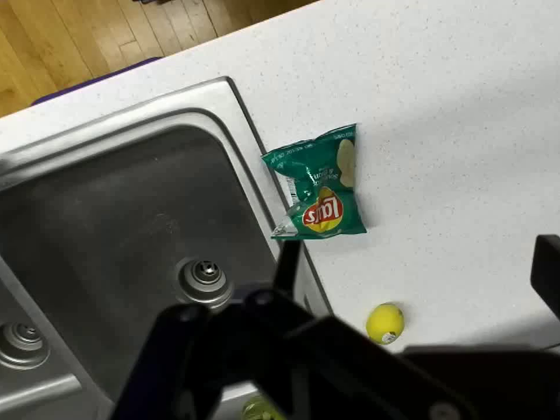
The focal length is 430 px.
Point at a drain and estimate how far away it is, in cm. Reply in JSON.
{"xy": [19, 347], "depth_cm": 83.3}
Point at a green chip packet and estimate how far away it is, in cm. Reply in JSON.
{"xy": [314, 161], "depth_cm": 52.1}
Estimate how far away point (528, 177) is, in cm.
60.6
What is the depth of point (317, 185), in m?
0.519
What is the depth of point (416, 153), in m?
0.581
